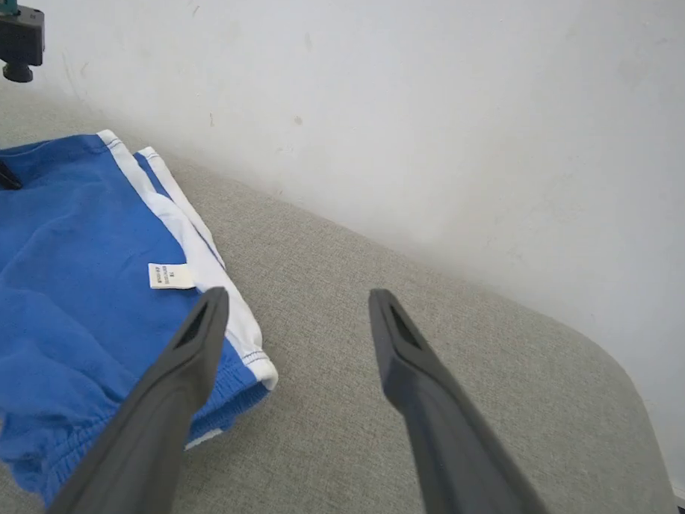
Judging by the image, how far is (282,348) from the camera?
9.82 inches

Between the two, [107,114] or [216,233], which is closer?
[216,233]

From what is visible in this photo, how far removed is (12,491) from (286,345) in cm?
16.1

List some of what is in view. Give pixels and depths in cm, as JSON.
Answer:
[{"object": "white wall", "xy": [495, 96], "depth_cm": 37.0}, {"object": "garment", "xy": [48, 282], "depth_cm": 19.9}]

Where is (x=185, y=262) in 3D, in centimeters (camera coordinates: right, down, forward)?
(-10.9, 0.4, 24.4)

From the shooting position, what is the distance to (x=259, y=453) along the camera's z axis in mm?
199

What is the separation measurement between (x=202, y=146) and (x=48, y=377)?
1.474 ft

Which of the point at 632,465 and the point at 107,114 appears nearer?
the point at 632,465

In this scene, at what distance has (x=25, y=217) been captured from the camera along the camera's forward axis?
23.0cm

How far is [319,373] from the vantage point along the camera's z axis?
0.246 metres

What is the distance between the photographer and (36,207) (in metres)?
0.239

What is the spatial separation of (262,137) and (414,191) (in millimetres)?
213

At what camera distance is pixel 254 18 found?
0.389 metres

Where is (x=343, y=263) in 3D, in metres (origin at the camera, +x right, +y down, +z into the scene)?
(0.000, 0.006, 0.344)

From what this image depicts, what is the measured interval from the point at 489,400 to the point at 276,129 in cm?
38.1

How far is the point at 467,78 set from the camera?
0.368 metres

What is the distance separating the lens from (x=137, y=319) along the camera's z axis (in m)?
0.208

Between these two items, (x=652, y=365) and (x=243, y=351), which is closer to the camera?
(x=243, y=351)
